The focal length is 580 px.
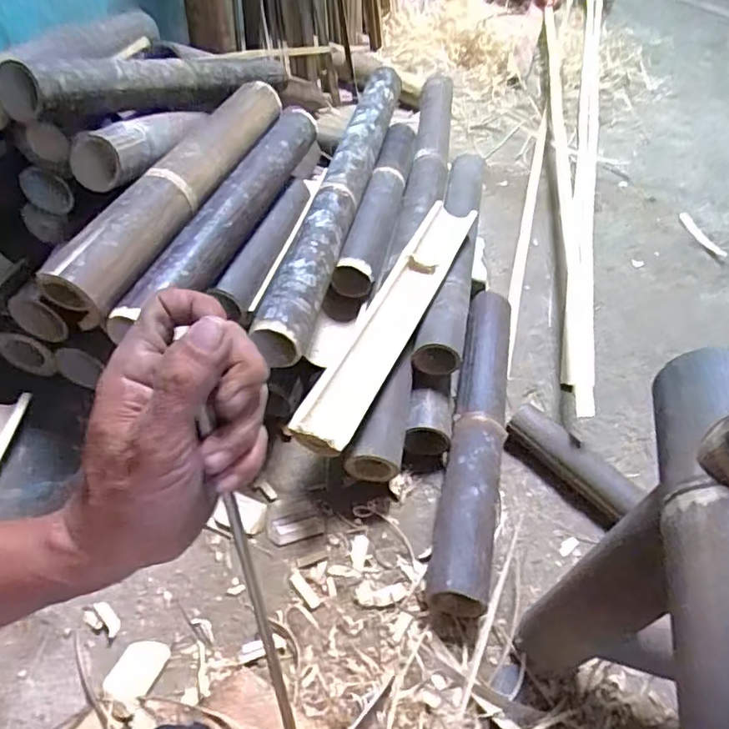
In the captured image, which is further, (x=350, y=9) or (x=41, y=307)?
(x=350, y=9)

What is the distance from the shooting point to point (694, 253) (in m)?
1.11

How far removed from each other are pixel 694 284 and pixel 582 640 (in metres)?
0.79

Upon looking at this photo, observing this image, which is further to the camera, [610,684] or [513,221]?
[513,221]

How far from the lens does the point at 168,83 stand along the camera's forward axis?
752mm

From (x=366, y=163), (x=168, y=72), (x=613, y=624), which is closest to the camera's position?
(x=613, y=624)

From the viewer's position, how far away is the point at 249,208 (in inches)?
28.13

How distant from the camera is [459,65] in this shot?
4.985 feet

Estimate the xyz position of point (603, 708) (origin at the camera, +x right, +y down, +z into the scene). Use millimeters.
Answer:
(238, 342, 573)

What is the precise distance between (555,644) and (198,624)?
352 millimetres

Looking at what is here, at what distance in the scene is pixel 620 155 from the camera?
51.10 inches

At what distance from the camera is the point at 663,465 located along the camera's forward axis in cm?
38.0

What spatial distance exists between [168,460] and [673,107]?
1.62 m

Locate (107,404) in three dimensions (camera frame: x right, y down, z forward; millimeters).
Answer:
(-119, 19, 266)

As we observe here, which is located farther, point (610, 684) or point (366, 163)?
point (366, 163)

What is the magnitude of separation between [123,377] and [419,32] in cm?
168.2

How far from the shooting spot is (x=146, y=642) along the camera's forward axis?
1.889 ft

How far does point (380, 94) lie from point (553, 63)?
2.563 ft

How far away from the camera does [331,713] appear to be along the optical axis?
21.79 inches

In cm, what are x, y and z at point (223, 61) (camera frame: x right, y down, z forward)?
(-21.9, -46.9, 89.1)

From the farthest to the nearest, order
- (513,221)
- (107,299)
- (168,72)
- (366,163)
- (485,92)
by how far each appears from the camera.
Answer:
(485,92) → (513,221) → (366,163) → (168,72) → (107,299)

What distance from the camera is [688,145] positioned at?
4.343ft

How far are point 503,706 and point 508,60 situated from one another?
1.48 meters
